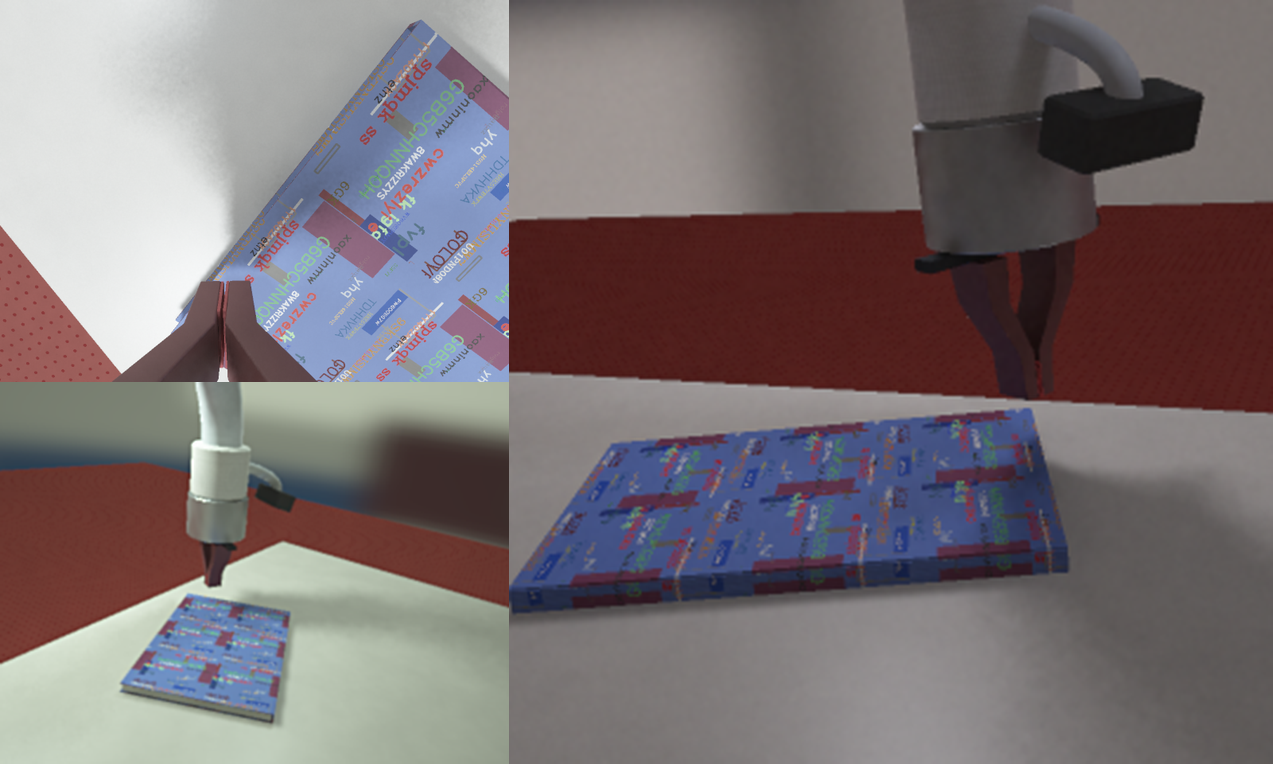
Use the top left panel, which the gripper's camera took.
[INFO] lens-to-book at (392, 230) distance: 15.0 centimetres.
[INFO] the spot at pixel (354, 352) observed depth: 16.5 centimetres.
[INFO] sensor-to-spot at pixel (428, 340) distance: 16.3 centimetres.
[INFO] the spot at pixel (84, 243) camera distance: 16.4 centimetres.
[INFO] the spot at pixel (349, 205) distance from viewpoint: 14.8 centimetres.
